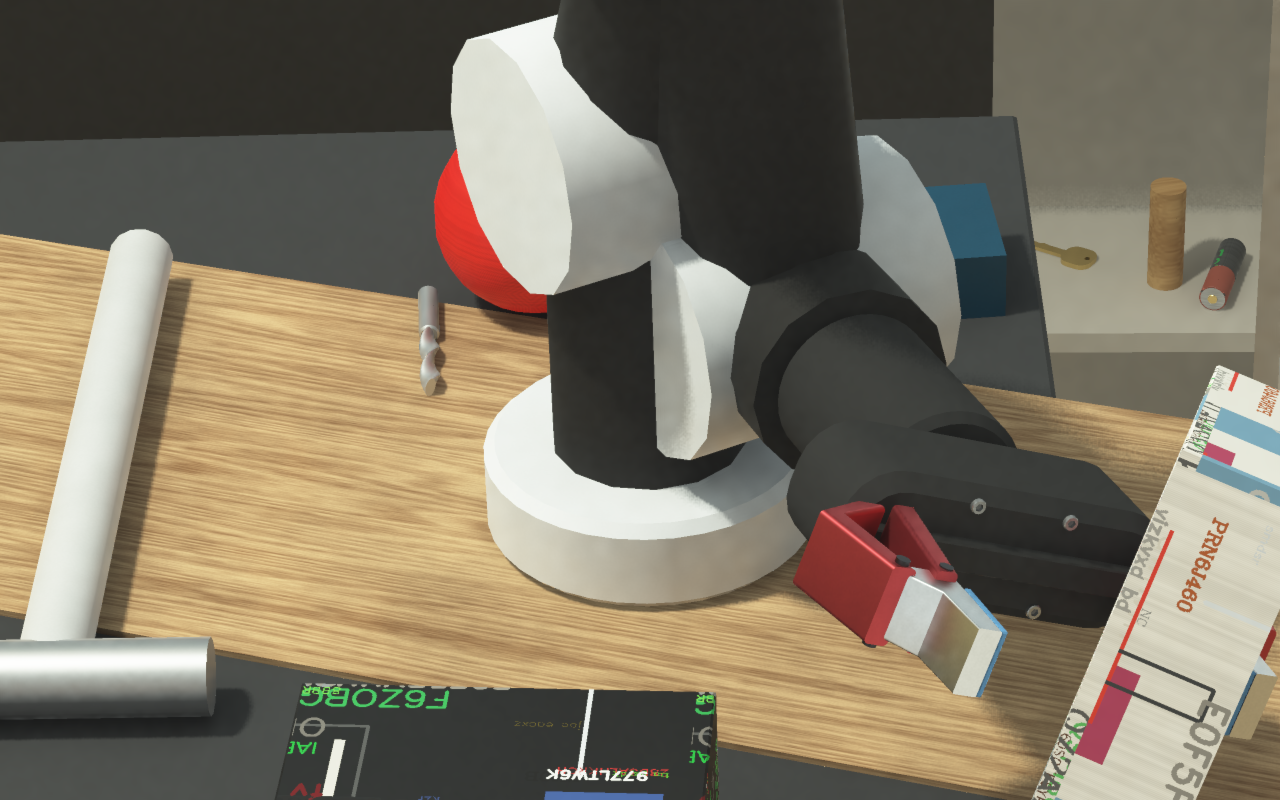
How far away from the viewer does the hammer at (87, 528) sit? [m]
The hammer at (87, 528) sits about 1.53 m away.
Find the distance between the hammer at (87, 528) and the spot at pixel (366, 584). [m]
About 0.10 m.
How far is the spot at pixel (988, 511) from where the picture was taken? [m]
It's 1.34 m away.
